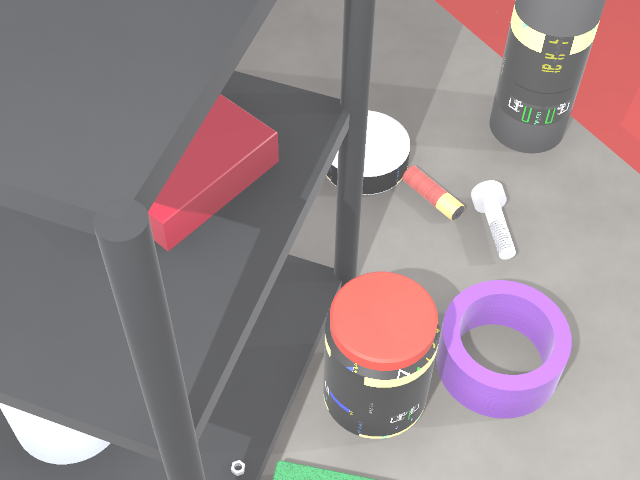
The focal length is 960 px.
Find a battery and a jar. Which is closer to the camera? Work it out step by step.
Battery: pixel (433, 193), depth ≈ 89.8 cm
Jar: pixel (379, 354), depth ≈ 67.2 cm
Comparison: 67.2 < 89.8
Answer: jar
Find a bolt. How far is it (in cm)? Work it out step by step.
Location: (492, 205)
Edges: (483, 182), (509, 258)
Apparent span = √((509 − 483)² + (258 − 182)²) = 80 px
True span ≈ 7.7 cm
Depth = focal length × true span / apparent span = 960 × 7.7 / 80 = 92.4 cm
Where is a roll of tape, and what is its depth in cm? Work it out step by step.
Location: (518, 316)
Edges: (487, 415), (520, 283)
Apparent span = √((520 − 487)² + (415 − 283)²) = 136 px
True span ≈ 11.2 cm
Depth = focal length × true span / apparent span = 960 × 11.2 / 136 = 79.1 cm
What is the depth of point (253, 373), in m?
0.78
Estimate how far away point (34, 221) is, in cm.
61.2
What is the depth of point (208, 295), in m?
0.58
